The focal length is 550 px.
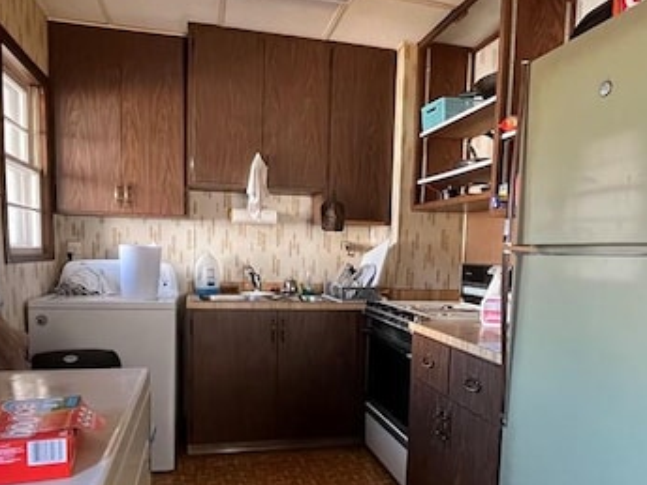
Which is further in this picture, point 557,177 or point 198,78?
point 198,78

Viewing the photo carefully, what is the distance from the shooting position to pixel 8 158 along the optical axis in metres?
2.69

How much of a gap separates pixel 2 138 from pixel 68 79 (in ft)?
2.72

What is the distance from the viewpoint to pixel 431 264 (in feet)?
11.2

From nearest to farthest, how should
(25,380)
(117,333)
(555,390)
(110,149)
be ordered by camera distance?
(25,380)
(555,390)
(117,333)
(110,149)

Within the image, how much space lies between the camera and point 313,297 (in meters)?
3.21

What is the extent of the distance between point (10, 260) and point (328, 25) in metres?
2.02

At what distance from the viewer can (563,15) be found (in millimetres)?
2405

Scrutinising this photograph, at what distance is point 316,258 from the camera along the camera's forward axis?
143 inches

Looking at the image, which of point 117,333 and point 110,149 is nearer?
point 117,333

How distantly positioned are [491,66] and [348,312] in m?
1.55

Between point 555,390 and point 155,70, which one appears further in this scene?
point 155,70

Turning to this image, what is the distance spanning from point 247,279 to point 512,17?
206cm

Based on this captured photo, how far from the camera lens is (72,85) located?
10.5ft

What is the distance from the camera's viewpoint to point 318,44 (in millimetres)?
3385

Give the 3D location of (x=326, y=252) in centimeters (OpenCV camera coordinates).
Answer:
(2, 8, 366)

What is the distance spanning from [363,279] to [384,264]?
0.15 meters

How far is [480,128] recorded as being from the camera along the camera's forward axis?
9.87ft

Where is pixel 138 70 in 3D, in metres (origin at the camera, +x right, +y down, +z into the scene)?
(-1.05, -0.96, 3.28)

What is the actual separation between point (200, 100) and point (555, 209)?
2321 millimetres

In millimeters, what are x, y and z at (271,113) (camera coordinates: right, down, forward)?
(-299, -734, 3322)

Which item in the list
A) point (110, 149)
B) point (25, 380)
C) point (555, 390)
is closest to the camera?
point (25, 380)

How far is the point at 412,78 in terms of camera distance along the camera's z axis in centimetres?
337
